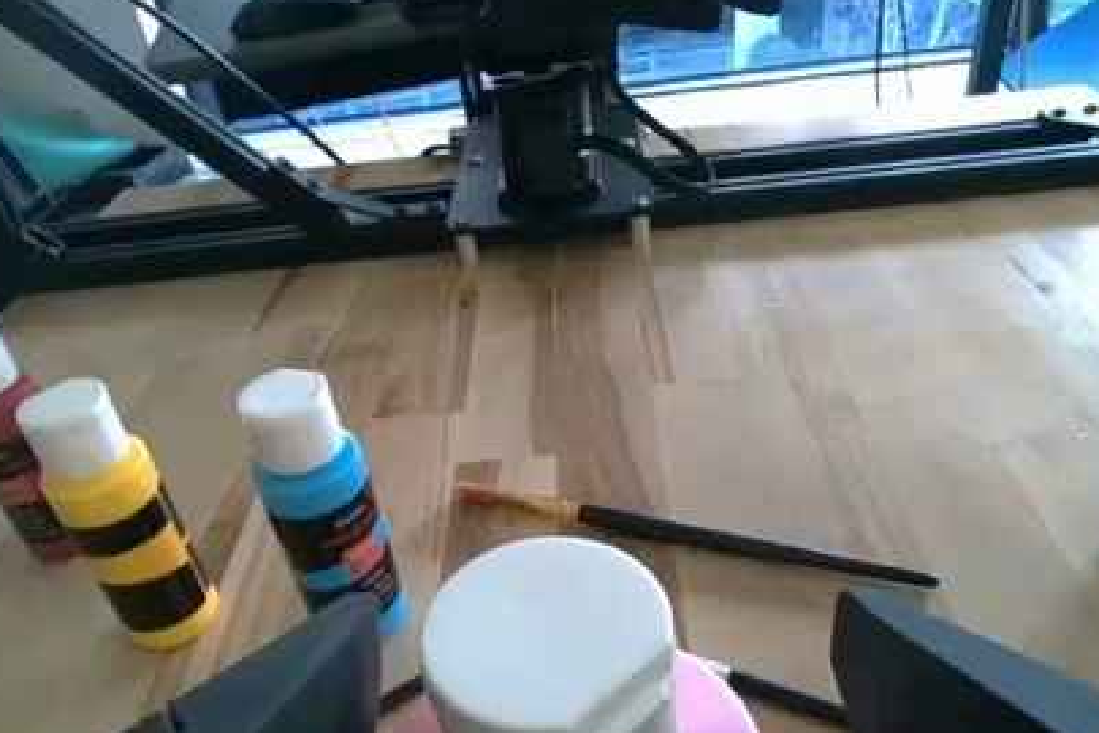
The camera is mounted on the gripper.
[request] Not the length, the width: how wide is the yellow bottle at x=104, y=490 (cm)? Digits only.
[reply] 3.1
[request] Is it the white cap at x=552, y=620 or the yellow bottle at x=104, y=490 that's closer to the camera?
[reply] white cap
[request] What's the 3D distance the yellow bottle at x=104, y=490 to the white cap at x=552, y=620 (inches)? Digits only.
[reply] 9.0
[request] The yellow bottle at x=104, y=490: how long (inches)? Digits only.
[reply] 3.9
